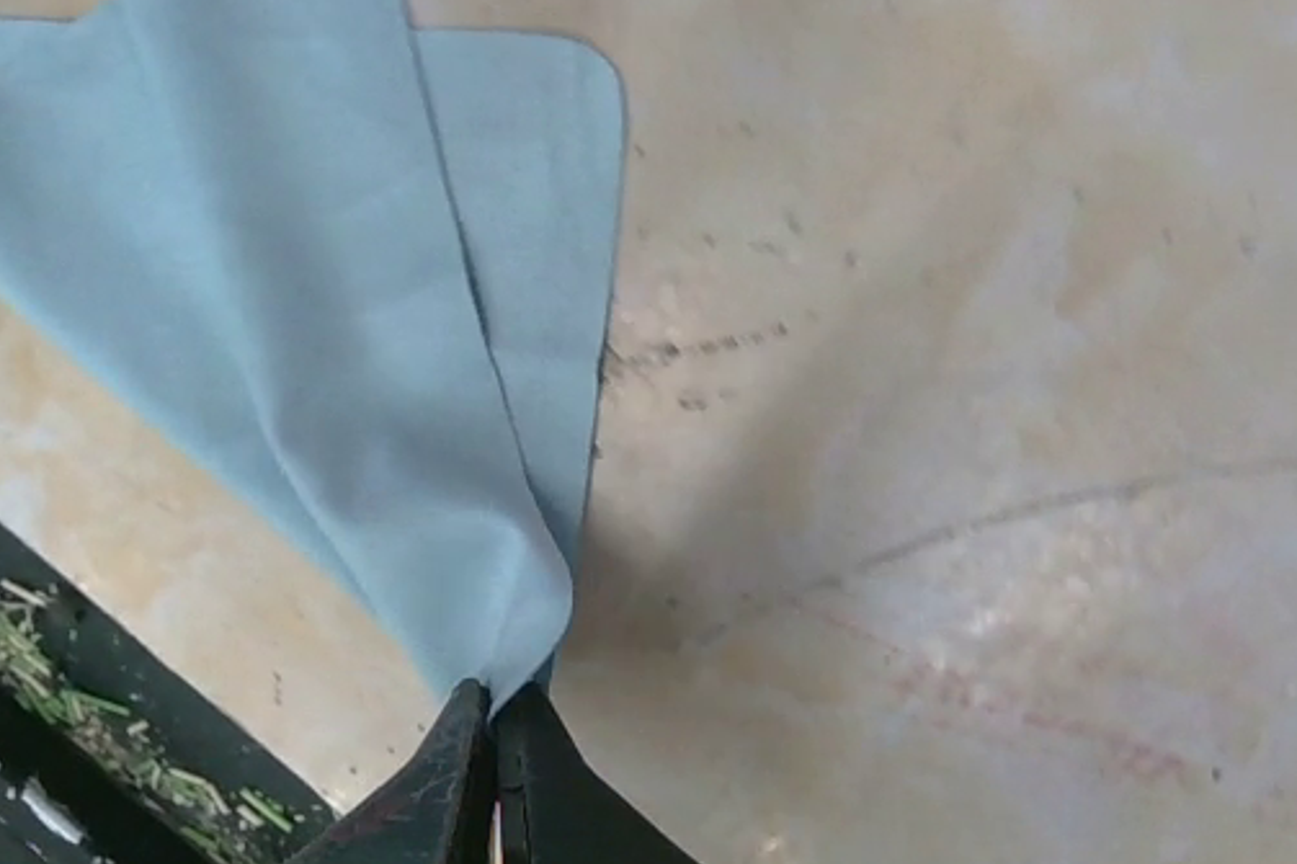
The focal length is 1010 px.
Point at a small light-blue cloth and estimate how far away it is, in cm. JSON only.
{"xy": [315, 228], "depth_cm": 15.0}
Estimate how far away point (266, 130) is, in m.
0.149
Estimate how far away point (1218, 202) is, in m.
0.121
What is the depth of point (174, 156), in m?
0.155
